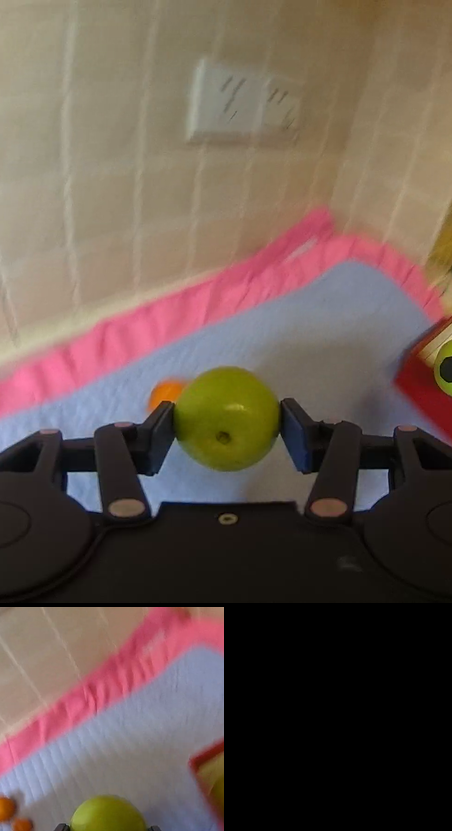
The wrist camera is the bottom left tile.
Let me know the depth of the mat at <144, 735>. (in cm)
Approx. 34.8 cm
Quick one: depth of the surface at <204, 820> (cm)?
Approx. 24.6 cm
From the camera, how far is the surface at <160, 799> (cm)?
Approx. 28.0 cm
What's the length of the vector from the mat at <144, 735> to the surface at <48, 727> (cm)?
Approx. 15.1 cm
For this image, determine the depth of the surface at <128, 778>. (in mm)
Approx. 313 mm
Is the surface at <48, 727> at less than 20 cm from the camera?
No
